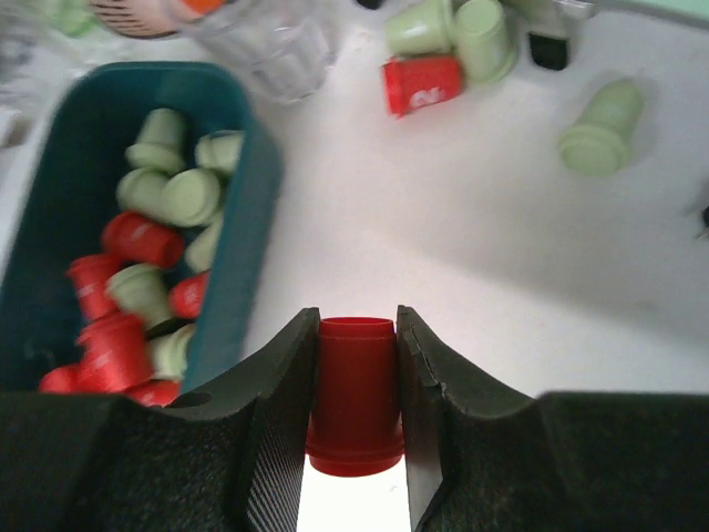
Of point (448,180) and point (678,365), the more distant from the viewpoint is point (448,180).
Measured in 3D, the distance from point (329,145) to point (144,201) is 13 cm.
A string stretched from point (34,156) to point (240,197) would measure 28 cm.
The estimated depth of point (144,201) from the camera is 30 cm.
